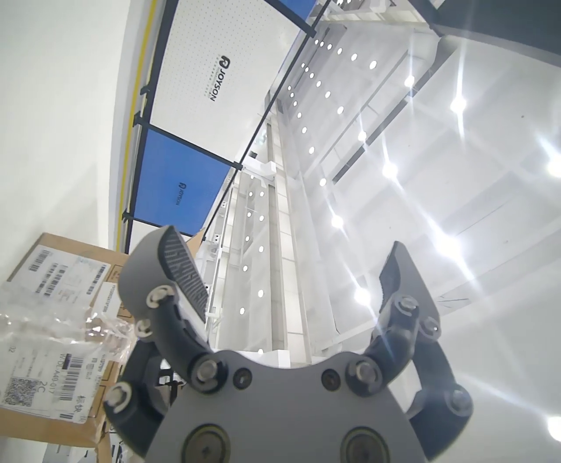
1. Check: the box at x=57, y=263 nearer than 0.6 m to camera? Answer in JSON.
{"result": true}
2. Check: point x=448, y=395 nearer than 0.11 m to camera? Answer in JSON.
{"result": true}
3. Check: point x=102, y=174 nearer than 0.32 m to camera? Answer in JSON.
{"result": false}
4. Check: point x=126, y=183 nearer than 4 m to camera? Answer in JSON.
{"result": true}
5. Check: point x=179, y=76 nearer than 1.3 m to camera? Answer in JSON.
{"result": false}
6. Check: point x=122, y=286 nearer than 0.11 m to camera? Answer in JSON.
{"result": true}
